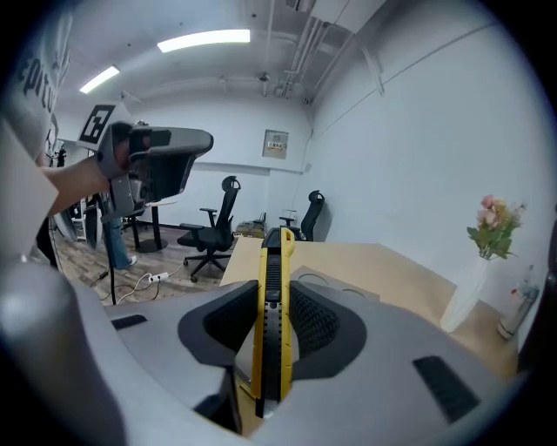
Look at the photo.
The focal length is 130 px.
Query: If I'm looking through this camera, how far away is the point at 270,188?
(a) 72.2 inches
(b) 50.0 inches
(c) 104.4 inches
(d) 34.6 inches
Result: c
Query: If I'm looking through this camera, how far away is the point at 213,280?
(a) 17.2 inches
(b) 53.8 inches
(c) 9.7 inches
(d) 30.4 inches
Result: b
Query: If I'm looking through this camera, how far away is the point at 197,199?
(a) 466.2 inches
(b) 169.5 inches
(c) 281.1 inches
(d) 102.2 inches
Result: d
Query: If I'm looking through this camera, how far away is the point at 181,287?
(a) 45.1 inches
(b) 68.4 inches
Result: a
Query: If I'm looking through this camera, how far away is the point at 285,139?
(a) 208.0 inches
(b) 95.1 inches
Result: b
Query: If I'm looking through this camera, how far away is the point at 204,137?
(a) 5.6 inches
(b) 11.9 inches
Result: a
